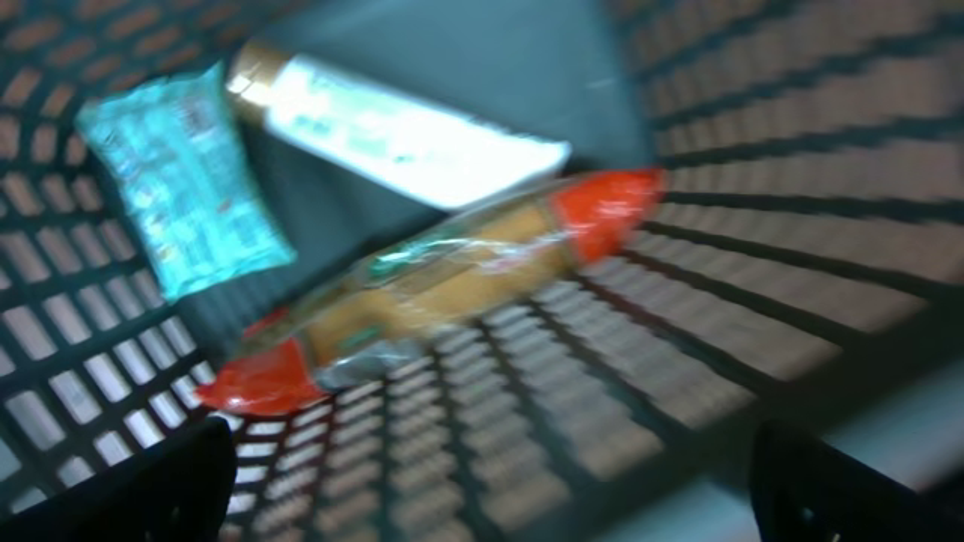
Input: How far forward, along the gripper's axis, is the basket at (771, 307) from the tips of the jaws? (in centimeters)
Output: Around 9.7 cm to go.
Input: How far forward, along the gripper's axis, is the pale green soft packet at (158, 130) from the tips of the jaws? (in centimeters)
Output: Around 23.2 cm to go.
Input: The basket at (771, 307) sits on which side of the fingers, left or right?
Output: Going by the photo, right.
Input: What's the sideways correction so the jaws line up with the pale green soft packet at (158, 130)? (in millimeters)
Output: Roughly 199 mm to the left for the pale green soft packet at (158, 130).
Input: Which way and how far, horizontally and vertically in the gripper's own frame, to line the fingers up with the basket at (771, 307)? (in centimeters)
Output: Aligning the claw with the basket at (771, 307) in the gripper's frame takes 11.5 cm to the right and 2.5 cm down.
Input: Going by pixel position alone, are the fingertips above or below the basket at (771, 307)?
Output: The fingertips appear below the basket at (771, 307) in the picture.
